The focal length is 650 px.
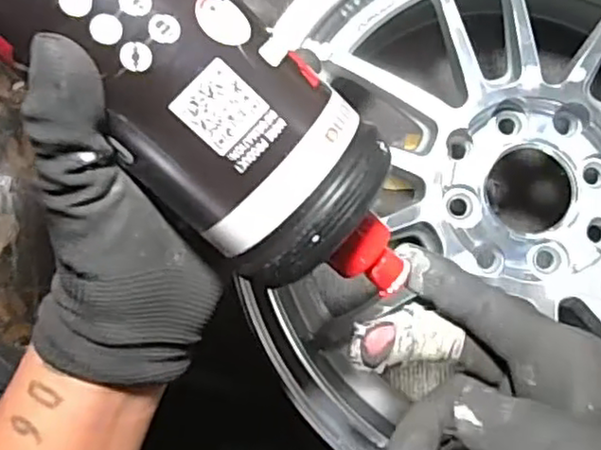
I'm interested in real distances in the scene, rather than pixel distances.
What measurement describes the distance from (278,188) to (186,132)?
3.8cm

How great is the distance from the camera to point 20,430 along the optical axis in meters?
0.281

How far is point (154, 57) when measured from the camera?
22.0 centimetres

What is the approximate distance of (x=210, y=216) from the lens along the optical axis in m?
0.250

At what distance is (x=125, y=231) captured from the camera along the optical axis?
251 mm

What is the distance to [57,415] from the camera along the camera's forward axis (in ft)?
0.912

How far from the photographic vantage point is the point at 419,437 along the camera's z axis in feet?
0.939

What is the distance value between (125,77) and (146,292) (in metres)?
0.088

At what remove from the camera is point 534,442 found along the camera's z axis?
0.242m

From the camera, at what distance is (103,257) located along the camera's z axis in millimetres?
252

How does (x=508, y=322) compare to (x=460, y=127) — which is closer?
(x=508, y=322)

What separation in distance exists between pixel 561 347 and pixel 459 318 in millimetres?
43

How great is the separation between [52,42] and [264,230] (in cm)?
9.6

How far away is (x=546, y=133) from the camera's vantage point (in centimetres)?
44.9

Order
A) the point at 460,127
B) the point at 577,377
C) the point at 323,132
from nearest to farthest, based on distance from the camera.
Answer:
the point at 323,132 < the point at 577,377 < the point at 460,127

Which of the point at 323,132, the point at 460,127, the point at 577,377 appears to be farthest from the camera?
the point at 460,127

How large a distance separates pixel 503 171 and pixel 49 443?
0.449 metres

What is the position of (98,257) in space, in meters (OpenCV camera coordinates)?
(-0.072, 0.010, 0.252)

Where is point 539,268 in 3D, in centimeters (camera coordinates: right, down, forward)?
(16.7, 2.8, 45.1)

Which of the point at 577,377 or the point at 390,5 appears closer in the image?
the point at 577,377

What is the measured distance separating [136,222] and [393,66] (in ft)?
1.291

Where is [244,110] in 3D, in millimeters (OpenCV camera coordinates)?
(-19, -42, 229)
